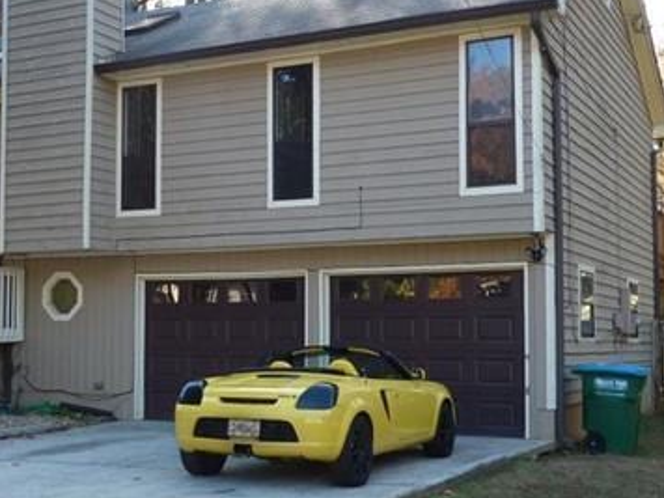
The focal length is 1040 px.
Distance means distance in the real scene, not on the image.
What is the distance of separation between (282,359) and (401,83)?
4555 mm

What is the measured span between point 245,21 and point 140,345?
16.6 ft

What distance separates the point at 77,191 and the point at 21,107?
1.68m

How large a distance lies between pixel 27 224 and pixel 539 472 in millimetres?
7888

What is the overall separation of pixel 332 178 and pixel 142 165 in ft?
9.76

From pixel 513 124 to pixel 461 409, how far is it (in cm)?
354

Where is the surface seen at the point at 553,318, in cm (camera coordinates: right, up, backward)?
(260, -82, -1271)

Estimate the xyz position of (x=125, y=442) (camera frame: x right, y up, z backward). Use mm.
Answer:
(-2435, -2292, -12095)

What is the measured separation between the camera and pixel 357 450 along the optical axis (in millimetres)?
8895

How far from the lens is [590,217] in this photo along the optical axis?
15265mm

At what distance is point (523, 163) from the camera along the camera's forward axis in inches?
492

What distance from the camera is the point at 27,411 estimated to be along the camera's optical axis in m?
14.7

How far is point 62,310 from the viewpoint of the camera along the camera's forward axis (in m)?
15.4

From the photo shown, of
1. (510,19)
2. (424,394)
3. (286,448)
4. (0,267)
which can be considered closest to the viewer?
(286,448)

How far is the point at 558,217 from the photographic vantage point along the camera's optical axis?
12908 millimetres

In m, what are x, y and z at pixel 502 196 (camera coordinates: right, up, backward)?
(1.98, 0.61, -12.54)

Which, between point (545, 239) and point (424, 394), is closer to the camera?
point (424, 394)

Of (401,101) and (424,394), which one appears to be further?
(401,101)

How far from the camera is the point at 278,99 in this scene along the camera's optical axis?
1394 cm

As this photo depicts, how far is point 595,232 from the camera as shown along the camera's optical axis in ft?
51.2

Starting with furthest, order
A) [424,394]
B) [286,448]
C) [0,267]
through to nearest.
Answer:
[0,267], [424,394], [286,448]

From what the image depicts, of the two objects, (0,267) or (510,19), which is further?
(0,267)

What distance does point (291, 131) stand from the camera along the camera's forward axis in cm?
1383
